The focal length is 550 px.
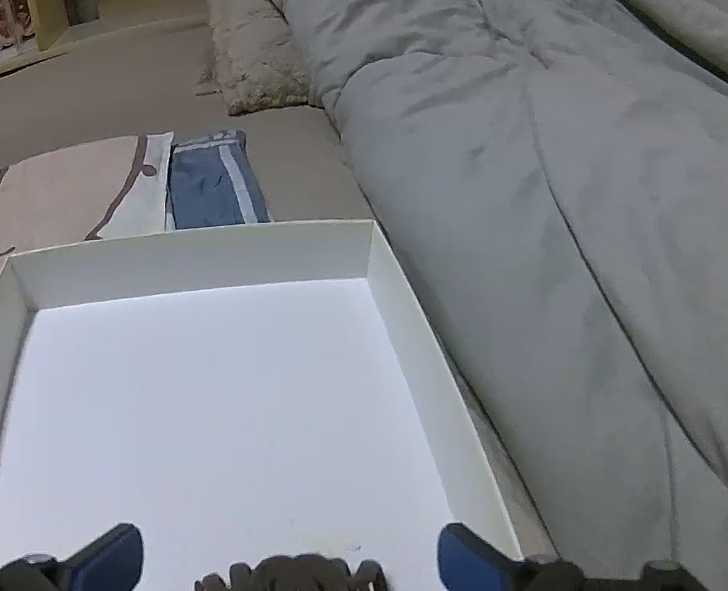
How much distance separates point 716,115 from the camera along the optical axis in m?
0.339

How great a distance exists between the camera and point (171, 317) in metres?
0.369

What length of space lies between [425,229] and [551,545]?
220 millimetres

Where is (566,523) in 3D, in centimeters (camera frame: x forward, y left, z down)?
(24.6, -10.5, 10.9)

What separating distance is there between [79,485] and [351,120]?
1.348ft

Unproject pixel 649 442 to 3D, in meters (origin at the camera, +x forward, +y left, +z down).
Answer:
(0.227, -0.136, 0.062)

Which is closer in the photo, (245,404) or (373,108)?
(245,404)

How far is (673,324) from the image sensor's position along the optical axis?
22.8 centimetres

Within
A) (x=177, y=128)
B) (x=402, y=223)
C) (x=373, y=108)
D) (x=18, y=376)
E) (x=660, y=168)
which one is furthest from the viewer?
(x=177, y=128)

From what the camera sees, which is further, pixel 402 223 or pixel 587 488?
pixel 402 223

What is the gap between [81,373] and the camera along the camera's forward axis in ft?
1.057

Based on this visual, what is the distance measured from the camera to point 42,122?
69.3 cm

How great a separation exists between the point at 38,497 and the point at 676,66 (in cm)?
63.2

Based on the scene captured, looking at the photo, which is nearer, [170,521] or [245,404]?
[170,521]

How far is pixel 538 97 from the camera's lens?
1.274ft

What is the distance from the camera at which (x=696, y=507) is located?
193 millimetres

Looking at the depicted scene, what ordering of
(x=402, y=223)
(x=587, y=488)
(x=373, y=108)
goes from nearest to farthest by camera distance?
(x=587, y=488), (x=402, y=223), (x=373, y=108)

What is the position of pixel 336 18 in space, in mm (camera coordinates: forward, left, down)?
(569, 22, -316)

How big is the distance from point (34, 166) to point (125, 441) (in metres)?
0.408

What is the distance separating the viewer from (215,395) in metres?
0.322

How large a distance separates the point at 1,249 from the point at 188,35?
65.2cm

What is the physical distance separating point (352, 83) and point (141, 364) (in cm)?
36.0

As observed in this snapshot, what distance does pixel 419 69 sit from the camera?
1.647 feet
